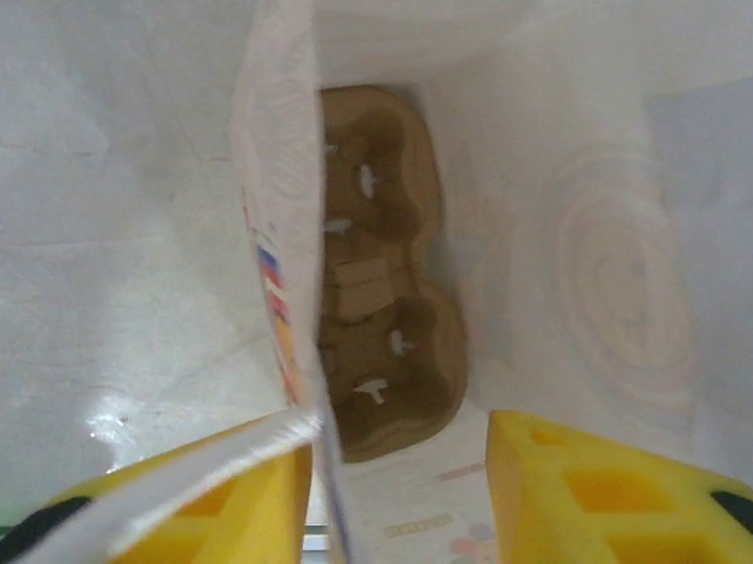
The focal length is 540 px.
1. Is the white paper bag near x=620, y=69 beyond where the jaws end up after a 16cm advance along their pointing direction? Reply YES or NO.
NO
2. What translation, sideways and vertical only, points the jaws at the white paper bag near x=620, y=69? Report lengths in centimetres.
6.4cm right and 4.8cm up
